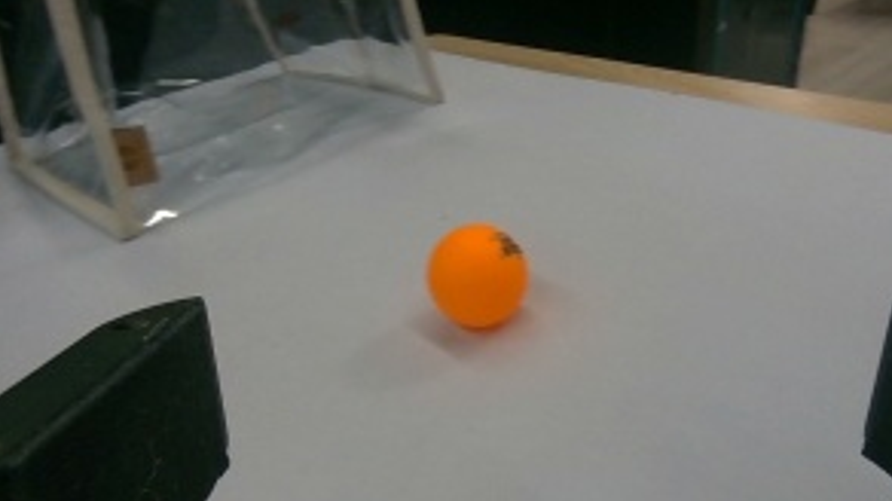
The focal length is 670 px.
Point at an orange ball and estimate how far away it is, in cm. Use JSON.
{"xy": [478, 270], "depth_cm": 24.7}
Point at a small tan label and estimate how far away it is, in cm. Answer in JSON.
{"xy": [132, 135], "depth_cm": 35.8}
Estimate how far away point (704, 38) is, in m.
1.73
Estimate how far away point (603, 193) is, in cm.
35.3
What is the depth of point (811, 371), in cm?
23.0
